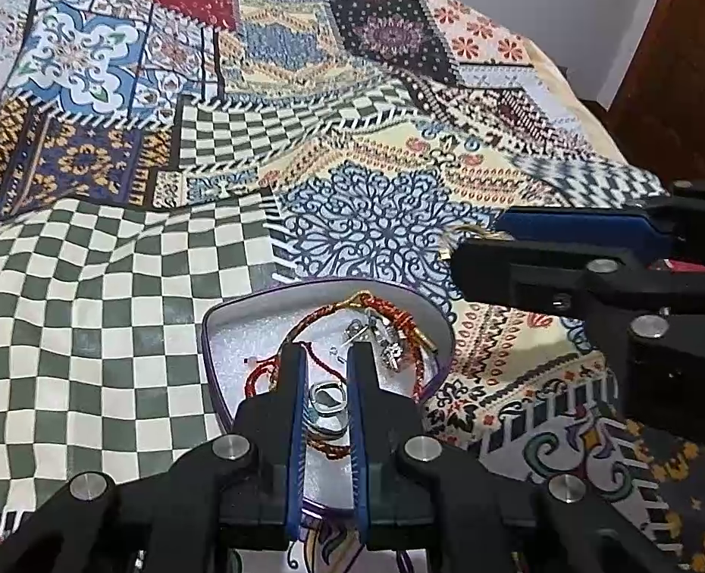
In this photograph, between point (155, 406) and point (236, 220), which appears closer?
point (155, 406)

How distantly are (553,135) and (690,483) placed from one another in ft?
1.504

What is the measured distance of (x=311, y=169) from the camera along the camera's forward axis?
28.5cm

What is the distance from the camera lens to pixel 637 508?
0.469 feet

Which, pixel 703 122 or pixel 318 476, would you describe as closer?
pixel 318 476

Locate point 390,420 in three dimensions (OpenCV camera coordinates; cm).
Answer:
(0.8, 2.8, 9.5)

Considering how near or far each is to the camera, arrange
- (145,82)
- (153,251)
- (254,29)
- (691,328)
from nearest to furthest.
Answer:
1. (691,328)
2. (153,251)
3. (145,82)
4. (254,29)

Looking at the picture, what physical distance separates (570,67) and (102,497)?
221.8 cm

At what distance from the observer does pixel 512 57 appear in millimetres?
581

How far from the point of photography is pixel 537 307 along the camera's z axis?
0.110 meters

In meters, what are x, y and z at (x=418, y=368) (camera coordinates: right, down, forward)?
(0.025, 0.031, 0.174)

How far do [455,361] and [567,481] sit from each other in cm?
14.4

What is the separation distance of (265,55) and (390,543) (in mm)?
532

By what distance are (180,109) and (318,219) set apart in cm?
21.4

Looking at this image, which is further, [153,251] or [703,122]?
[703,122]

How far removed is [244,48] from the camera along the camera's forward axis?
18.72 inches

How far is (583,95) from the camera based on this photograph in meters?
1.924

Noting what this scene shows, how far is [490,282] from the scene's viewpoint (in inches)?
4.97

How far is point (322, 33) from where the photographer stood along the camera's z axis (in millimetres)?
568

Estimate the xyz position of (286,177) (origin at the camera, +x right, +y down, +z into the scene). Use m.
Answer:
(-0.041, -0.068, 0.285)

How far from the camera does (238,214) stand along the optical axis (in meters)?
0.257

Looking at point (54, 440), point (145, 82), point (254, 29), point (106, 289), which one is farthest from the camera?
point (254, 29)

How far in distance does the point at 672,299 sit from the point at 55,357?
0.217m
